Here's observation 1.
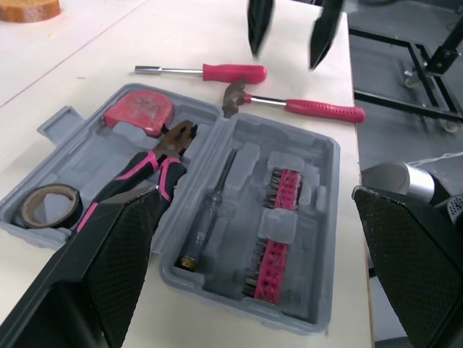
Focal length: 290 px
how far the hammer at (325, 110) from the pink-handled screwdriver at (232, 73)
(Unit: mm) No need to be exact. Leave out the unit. 130
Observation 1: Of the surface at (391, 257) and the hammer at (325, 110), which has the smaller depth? surface at (391, 257)
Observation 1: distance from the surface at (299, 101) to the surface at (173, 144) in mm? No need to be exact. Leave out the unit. 173
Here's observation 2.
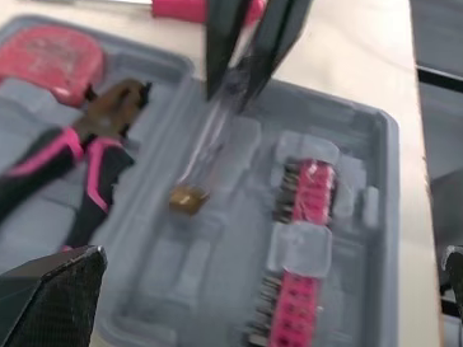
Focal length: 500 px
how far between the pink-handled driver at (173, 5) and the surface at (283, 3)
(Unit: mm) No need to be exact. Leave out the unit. 198
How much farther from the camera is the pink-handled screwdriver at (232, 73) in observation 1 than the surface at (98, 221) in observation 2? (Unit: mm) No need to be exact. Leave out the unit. 156
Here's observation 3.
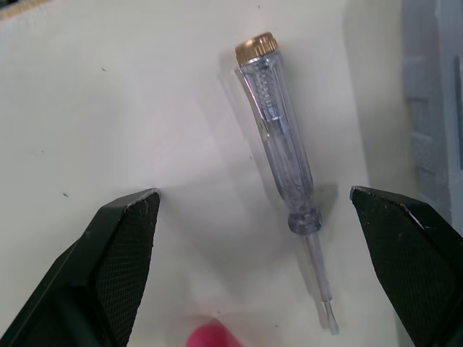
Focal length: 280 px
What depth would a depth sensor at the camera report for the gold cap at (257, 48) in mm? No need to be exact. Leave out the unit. 80
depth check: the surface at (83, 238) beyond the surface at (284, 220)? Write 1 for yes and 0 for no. 0
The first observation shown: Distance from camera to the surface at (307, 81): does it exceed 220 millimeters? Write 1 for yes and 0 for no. 1
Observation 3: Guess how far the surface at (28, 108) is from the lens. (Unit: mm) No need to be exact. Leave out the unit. 88
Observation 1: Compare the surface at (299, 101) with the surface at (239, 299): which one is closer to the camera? surface at (239, 299)
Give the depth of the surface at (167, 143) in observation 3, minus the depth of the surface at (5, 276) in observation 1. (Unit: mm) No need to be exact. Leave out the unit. -93
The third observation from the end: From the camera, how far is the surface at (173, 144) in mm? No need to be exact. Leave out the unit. 271
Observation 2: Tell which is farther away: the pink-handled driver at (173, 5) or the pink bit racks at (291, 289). pink-handled driver
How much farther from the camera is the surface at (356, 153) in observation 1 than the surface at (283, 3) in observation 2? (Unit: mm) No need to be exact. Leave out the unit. 115
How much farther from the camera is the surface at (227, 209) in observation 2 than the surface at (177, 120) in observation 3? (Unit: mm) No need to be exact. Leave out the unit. 150
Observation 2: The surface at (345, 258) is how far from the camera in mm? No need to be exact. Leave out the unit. 229
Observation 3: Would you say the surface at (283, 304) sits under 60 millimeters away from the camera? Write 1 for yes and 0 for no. 0
